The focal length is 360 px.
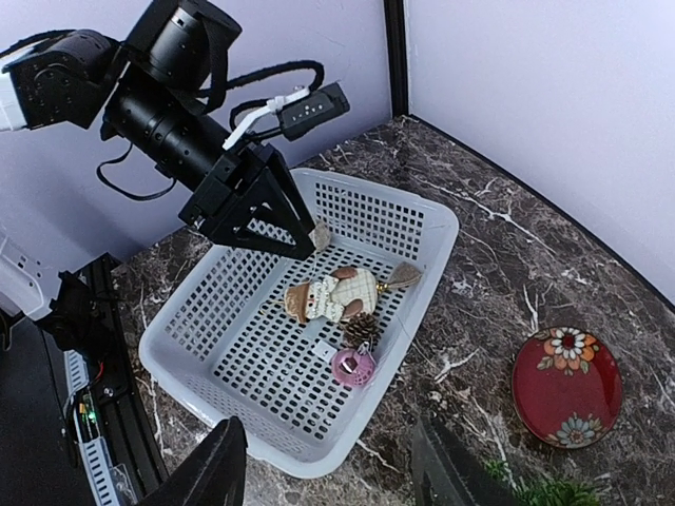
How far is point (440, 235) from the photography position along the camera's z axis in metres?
0.431

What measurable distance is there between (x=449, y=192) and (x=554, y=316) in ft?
0.899

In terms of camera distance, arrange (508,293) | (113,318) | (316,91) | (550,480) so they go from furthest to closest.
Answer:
1. (113,318)
2. (508,293)
3. (550,480)
4. (316,91)

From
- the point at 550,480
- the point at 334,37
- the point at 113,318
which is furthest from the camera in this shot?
the point at 334,37

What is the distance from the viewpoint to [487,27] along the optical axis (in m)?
0.483

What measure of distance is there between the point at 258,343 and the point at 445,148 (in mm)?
506

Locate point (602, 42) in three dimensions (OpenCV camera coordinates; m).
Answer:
(0.370, -0.284, 0.329)

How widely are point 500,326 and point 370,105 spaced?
0.571 meters

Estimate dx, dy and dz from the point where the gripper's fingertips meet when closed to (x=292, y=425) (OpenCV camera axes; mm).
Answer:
(-41, 145, 289)

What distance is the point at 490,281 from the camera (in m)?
0.471

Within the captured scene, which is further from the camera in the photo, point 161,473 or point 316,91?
point 161,473

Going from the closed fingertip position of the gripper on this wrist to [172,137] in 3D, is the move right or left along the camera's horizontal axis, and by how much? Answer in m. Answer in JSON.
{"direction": "left", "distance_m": 0.117}

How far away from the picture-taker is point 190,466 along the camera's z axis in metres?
0.066

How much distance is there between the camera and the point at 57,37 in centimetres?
18.4

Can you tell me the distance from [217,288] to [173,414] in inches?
7.12

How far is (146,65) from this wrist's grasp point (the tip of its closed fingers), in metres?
0.257

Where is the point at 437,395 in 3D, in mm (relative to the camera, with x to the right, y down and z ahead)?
(128, 166, 388)

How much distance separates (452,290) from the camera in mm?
474

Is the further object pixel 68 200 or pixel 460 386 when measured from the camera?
pixel 68 200

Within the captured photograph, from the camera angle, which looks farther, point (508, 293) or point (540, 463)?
point (508, 293)

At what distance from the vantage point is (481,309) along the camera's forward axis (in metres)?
0.448

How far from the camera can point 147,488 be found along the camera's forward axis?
347 millimetres

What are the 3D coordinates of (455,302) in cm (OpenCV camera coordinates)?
(17.1, 6.5, 46.2)

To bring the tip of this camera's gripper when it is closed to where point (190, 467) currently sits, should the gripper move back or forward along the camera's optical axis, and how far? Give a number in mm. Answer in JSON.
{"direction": "back", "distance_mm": 28}

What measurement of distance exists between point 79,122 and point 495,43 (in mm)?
598

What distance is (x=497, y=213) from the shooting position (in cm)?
54.6

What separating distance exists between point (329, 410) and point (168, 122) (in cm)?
34.0
